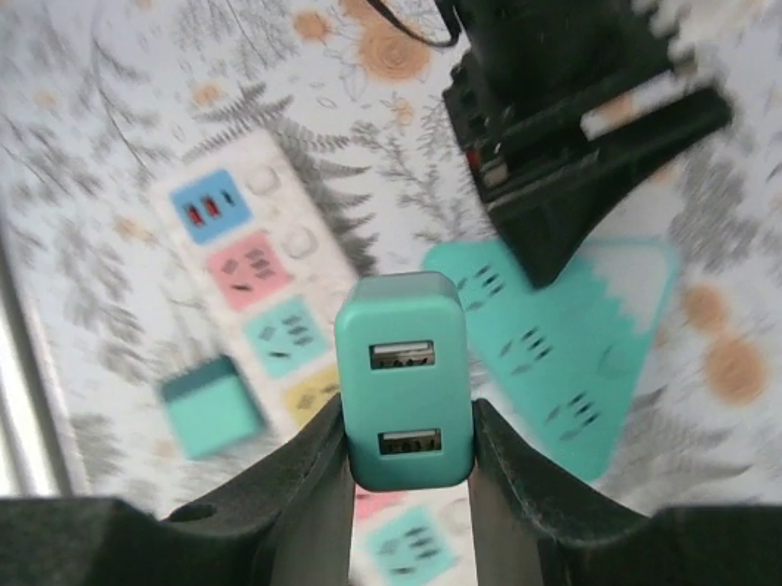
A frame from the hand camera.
1. Looking at the teal cube plug @ (208, 403), how wide is it in centimeters? A rough figure will do.
4
